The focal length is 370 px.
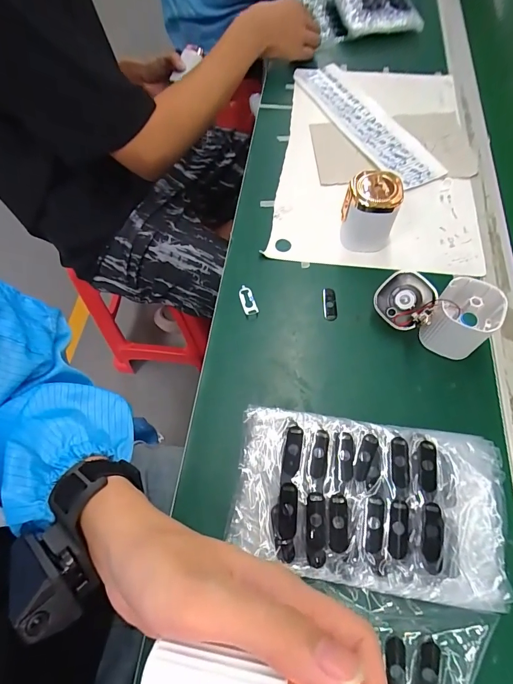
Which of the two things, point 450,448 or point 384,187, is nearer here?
point 450,448

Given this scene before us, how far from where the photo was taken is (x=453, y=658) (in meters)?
0.27

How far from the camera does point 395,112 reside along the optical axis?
1.810 ft

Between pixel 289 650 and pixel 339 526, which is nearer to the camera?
pixel 289 650

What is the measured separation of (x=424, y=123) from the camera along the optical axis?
0.54 m

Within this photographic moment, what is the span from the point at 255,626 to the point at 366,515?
171mm

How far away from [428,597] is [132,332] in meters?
1.05

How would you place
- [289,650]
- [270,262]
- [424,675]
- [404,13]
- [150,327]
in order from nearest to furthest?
[289,650], [424,675], [270,262], [404,13], [150,327]

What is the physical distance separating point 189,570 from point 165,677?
3.9cm

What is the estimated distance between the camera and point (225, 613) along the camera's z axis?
14.9 cm

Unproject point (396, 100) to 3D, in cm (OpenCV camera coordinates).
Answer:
(21.0, -36.3, 56.2)

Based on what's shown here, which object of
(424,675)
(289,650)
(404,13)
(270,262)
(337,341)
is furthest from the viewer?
(404,13)

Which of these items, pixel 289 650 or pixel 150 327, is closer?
pixel 289 650

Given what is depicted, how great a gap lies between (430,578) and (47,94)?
636 mm

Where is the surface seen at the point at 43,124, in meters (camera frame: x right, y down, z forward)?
(-0.288, -0.295, 0.505)

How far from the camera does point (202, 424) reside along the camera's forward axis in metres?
0.37

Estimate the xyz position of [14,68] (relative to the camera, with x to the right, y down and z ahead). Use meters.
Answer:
(-0.282, -0.318, 0.435)

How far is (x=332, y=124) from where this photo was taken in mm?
558

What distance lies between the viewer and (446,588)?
278 millimetres

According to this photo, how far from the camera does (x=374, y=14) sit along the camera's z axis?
0.62m

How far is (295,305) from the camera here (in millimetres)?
423

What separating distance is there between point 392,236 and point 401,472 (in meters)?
0.28

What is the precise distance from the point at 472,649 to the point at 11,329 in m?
0.42
